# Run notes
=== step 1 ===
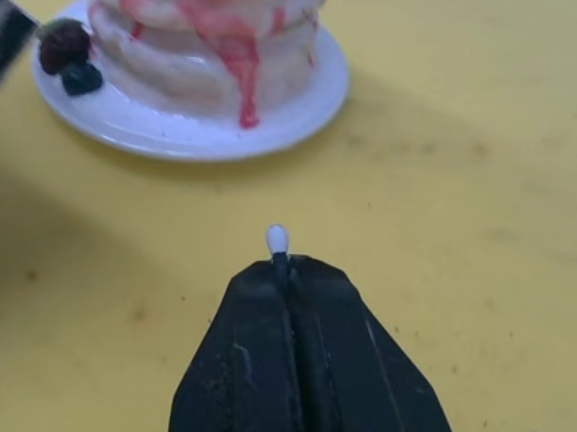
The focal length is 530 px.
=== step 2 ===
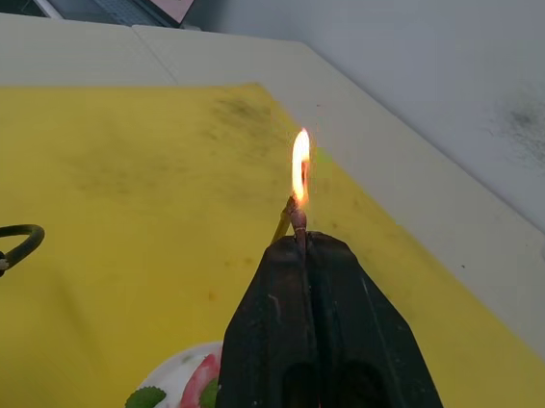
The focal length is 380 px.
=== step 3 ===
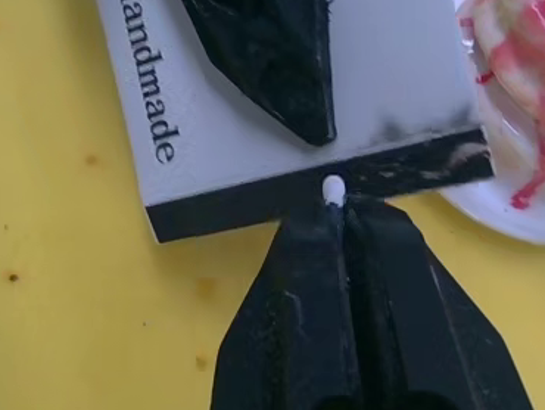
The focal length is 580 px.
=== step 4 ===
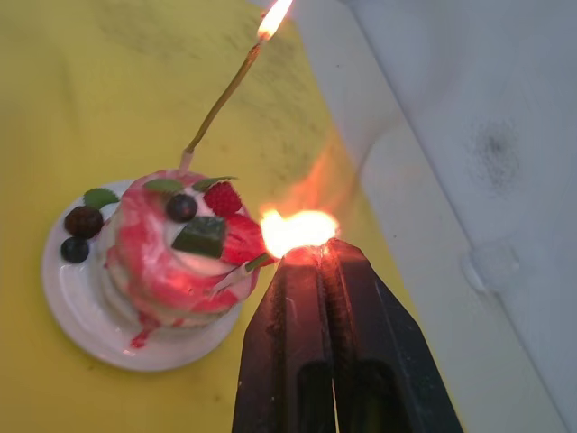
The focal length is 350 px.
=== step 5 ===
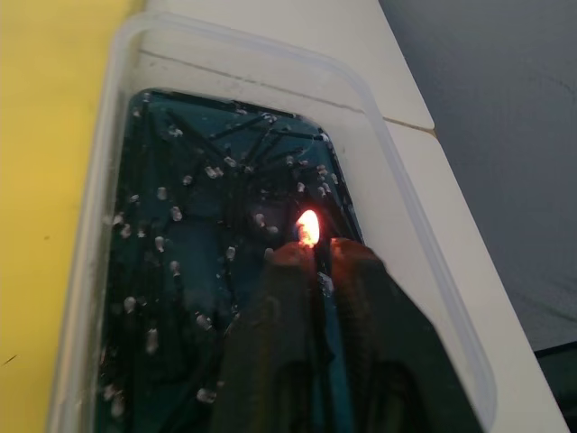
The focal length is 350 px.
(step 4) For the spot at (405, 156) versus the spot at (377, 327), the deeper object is the spot at (405, 156).
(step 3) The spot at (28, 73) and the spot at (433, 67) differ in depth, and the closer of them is the spot at (433, 67).
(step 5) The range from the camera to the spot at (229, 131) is 19.2 cm.
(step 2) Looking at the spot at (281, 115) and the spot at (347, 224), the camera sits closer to the spot at (347, 224).
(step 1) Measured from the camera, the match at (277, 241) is 11.4 cm away.
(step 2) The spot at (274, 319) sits 6.5 cm from the camera.
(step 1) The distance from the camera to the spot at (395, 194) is 19.5 cm.
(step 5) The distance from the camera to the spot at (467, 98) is 40.5 cm.
